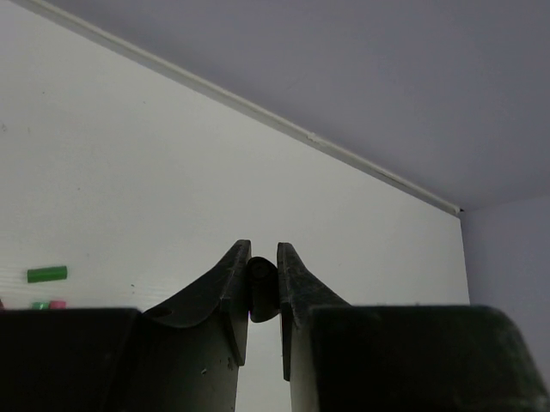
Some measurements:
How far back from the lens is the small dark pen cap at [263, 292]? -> 0.123 m
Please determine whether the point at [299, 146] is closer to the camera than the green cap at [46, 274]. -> no
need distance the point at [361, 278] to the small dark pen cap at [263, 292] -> 0.482 m
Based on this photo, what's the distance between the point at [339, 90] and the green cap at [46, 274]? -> 0.413 m
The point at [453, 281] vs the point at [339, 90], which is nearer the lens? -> the point at [339, 90]
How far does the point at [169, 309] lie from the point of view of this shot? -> 0.076 m
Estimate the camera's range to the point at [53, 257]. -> 0.314 m
